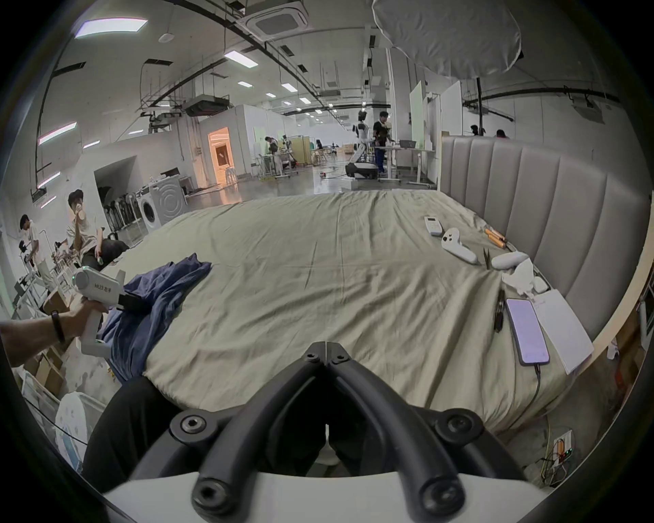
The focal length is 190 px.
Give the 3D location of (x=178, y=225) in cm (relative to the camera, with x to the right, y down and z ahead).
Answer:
(-92.8, -22.6, 97.0)

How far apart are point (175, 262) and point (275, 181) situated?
5285 millimetres

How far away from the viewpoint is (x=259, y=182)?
17.516ft

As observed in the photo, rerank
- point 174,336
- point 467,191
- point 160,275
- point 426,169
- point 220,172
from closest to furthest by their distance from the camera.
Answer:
point 174,336 < point 160,275 < point 467,191 < point 426,169 < point 220,172

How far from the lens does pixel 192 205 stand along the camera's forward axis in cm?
434.3

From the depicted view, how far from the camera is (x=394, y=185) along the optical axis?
333.4 cm

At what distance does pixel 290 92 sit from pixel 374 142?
16.049 feet

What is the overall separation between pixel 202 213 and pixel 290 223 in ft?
2.701

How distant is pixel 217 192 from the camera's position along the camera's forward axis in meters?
5.270

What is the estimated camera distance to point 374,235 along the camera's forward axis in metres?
0.580

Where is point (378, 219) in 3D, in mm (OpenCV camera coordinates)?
(191, -159, 692)

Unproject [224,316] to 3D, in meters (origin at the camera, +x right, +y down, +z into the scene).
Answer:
(-0.209, 0.111, 0.350)

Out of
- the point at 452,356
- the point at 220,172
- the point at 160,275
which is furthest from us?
the point at 220,172

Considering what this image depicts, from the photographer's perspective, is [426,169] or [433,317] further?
[426,169]

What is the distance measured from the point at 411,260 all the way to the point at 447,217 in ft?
1.233

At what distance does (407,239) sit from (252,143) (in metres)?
7.475

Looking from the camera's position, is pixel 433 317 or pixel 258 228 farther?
pixel 258 228

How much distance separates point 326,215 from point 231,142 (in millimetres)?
7515

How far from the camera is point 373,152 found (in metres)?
3.883

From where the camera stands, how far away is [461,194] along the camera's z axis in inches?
29.71

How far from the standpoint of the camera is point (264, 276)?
45.5cm

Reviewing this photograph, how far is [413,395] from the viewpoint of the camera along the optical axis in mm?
199

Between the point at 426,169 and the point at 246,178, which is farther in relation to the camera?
the point at 246,178
